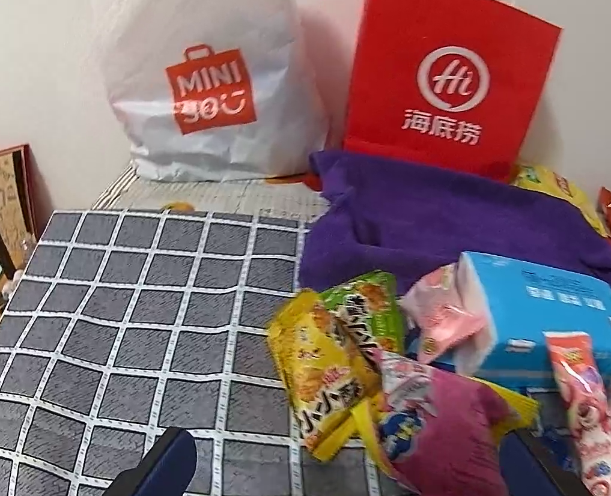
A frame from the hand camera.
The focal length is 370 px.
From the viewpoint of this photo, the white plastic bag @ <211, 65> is 0.348 metres away.
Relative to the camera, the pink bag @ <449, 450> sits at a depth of 0.129 metres.
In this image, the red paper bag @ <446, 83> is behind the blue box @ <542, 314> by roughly 0.186 metres.
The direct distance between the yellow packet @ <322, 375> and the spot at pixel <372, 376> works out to 0.036 metres.
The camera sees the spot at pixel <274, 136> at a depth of 0.404 metres.
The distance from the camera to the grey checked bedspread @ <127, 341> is 0.232 metres.
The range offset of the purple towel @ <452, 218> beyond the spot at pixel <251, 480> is 0.239 metres.
